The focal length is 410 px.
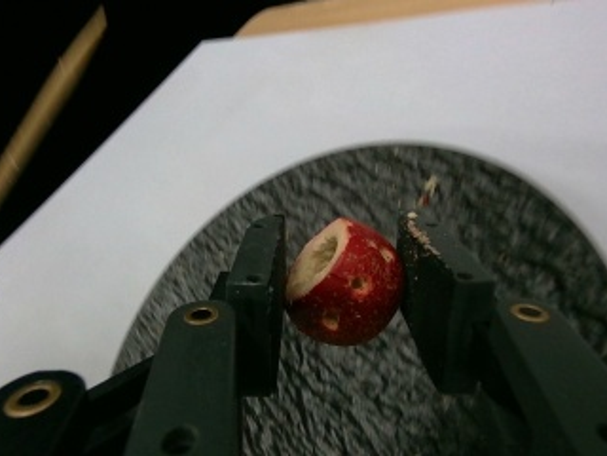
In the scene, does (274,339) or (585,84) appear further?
(585,84)

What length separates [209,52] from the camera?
20.61 inches

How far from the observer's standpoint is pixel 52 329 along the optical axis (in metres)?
0.298

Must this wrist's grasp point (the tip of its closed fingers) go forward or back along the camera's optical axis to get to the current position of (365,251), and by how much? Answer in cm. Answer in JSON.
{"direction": "back", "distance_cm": 1.8}

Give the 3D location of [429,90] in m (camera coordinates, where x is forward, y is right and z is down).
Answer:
(0.255, 0.079, -0.086)

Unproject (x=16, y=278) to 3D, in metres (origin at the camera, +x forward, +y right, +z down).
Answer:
(0.385, -0.265, 0.046)

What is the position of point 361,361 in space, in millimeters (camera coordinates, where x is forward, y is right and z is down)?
(156, 22, 51)

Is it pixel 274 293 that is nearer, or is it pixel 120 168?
pixel 274 293

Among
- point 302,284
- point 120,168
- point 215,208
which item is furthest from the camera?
point 120,168

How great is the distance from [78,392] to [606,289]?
13.5 centimetres

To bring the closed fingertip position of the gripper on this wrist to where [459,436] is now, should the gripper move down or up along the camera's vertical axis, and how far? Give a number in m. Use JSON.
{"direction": "down", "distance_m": 0.057}

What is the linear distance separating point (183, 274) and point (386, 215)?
0.113 m

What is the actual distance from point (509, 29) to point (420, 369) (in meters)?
0.225

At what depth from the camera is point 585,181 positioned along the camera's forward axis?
0.546 feet

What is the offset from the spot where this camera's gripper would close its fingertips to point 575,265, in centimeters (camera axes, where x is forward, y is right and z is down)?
(1.5, 7.4, 0.5)

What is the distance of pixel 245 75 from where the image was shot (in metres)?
0.418

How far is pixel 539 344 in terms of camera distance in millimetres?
61

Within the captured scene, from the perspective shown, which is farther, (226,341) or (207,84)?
(207,84)

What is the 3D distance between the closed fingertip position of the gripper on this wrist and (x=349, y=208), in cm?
9.2

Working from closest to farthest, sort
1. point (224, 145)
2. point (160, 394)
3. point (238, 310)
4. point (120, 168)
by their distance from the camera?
point (160, 394) < point (238, 310) < point (224, 145) < point (120, 168)

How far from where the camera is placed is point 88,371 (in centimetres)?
24.8

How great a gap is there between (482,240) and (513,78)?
0.123 m

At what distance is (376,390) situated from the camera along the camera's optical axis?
0.147 metres

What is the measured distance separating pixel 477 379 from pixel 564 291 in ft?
0.234

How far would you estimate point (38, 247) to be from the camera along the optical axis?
0.403 metres

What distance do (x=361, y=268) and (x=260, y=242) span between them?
0.076ft

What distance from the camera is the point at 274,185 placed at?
22.9 centimetres
